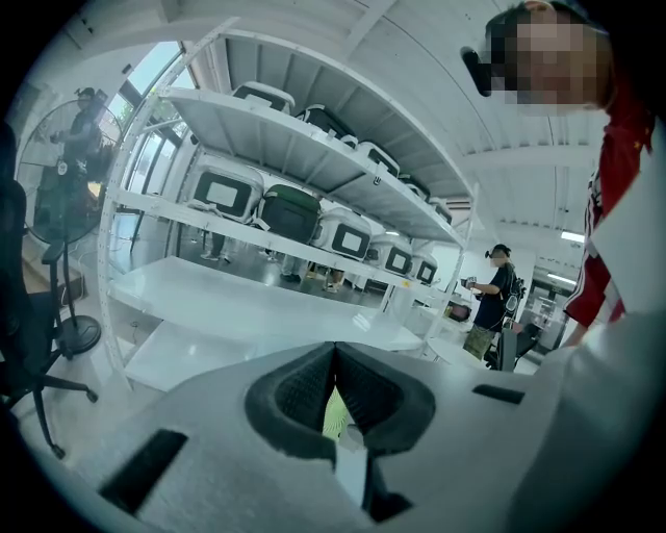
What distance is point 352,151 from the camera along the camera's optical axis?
0.532 m

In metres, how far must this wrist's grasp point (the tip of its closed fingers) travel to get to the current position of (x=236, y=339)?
0.563

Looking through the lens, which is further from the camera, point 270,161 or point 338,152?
point 270,161

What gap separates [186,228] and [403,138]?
4.337m

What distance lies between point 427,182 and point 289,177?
113.0cm

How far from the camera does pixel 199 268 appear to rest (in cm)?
88.1

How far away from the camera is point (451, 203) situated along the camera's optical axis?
139.26 inches

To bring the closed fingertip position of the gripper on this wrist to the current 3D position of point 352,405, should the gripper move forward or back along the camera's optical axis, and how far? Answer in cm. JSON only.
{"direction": "back", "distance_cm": 2.8}

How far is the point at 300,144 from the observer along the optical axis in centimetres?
58.0

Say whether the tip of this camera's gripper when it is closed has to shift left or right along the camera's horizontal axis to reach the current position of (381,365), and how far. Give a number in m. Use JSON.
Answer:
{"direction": "right", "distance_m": 0.019}

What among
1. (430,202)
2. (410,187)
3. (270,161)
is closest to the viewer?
(410,187)

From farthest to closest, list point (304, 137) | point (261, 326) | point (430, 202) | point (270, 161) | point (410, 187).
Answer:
1. point (430, 202)
2. point (270, 161)
3. point (410, 187)
4. point (261, 326)
5. point (304, 137)

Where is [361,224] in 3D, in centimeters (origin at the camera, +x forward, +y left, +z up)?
(85.7, -17.1, 22.6)

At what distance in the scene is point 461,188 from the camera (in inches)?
37.53

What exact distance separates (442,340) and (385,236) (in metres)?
0.984

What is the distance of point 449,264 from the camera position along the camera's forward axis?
3874mm

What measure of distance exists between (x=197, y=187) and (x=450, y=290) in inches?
65.93

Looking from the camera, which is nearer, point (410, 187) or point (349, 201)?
point (410, 187)

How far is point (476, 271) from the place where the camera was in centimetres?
336.8

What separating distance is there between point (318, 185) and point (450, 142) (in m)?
1.943

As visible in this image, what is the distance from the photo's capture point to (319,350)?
9.6 cm

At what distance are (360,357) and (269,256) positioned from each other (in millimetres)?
4366

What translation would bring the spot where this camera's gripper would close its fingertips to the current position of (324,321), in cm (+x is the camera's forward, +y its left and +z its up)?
(78.7, 5.1, -28.5)

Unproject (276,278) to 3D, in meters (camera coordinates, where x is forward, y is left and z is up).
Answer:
(2.698, 0.981, -0.254)

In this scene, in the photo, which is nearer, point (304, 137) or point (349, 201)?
point (304, 137)

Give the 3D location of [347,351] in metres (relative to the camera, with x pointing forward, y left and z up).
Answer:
(0.094, -0.010, -0.057)

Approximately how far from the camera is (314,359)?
0.084 metres
